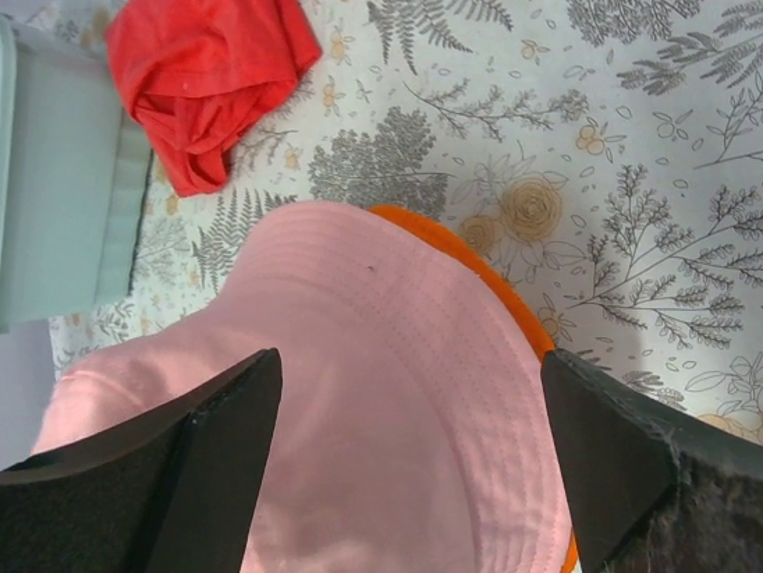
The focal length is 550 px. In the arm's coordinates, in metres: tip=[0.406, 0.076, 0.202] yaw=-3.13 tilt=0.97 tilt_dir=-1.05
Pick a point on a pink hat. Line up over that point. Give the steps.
Pink hat: pixel (411, 498)
Where the gripper would land: (614, 300)
Error right in the image ≈ -0.020 m
Error up in the image ≈ -0.057 m
Image right, in the arm's axes = (cos(yaw), sin(yaw)) = (cos(-3.13), sin(-3.13)) = (-1.000, -0.012)
Image up, in the arm's axes = (-sin(yaw), cos(yaw)) = (0.012, -1.000)
Move = error right * image right + error up * image up = -0.020 * (-1.000, -0.012) + (-0.057) * (0.012, -1.000) = (0.019, 0.057) m
New position = tip + move = (0.406, 0.076) + (0.019, 0.057) = (0.425, 0.133) m
Distance to move = sqrt(0.019^2 + 0.057^2) = 0.060 m
Lined up before moving (within 0.02 m)? 0.060 >= 0.02, so no
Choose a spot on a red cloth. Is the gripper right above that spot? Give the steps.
Red cloth: pixel (212, 43)
Where the gripper would land: (614, 300)
Error right in the image ≈ -0.307 m
Error up in the image ≈ 0.196 m
Image right, in the arm's axes = (cos(yaw), sin(yaw)) = (cos(-3.13), sin(-3.13)) = (-1.000, -0.012)
Image up, in the arm's axes = (-sin(yaw), cos(yaw)) = (0.012, -1.000)
Move = error right * image right + error up * image up = -0.307 * (-1.000, -0.012) + 0.196 * (0.012, -1.000) = (0.309, -0.192) m
New position = tip + move = (0.406, 0.076) + (0.309, -0.192) = (0.715, -0.116) m
Distance to move = sqrt(0.309^2 + (-0.192)^2) = 0.364 m
Lined up (within 0.02 m)? 0.364 >= 0.02, so no
